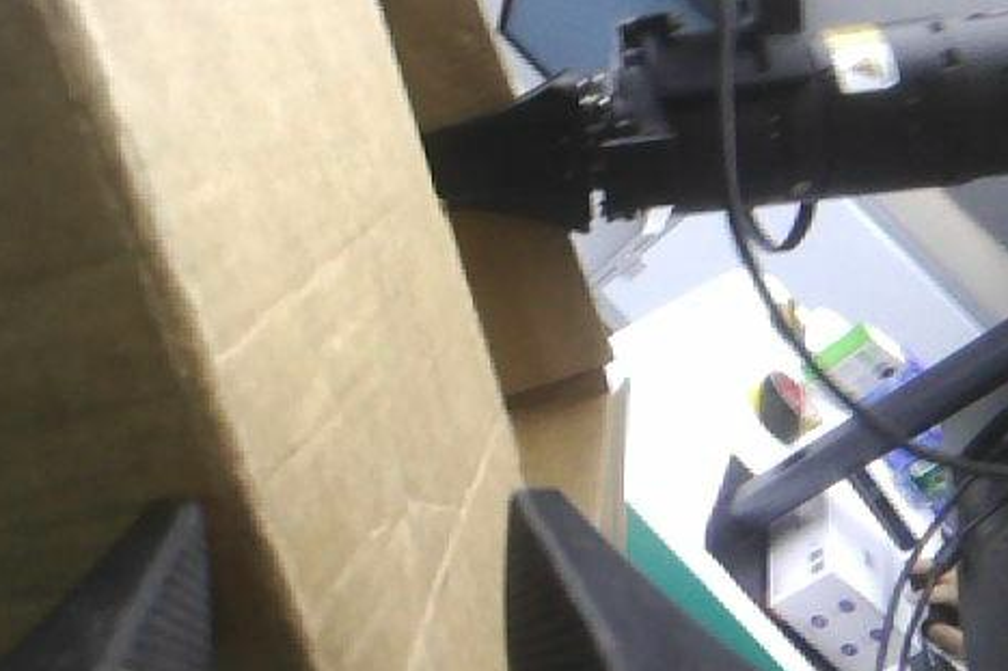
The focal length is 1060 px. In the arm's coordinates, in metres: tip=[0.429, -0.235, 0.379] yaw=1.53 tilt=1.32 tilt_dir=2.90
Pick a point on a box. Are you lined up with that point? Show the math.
Box: at (61, 234)
Where the gripper would land if lowered vertically: (316, 608)
Offset right in the image ≈ -0.045 m
Offset up in the image ≈ 0.016 m
Image right, in the arm's axes = (cos(yaw), sin(yaw)) = (cos(1.53), sin(1.53)) = (0.041, 0.999)
Image up, in the arm's axes = (-sin(yaw), cos(yaw)) = (-0.999, 0.041)
Move = offset right × image right + offset up × image up = -0.045 × (0.041, 0.999) + 0.016 × (-0.999, 0.041) = (-0.018, -0.044) m
Goal = tip + move = (0.429, -0.235) + (-0.018, -0.044) = (0.411, -0.279) m
Length of the move = √((-0.018)² + (-0.044)²) = 0.048 m
Lined up (within 0.02 m)? 0.048 ≥ 0.02, so no
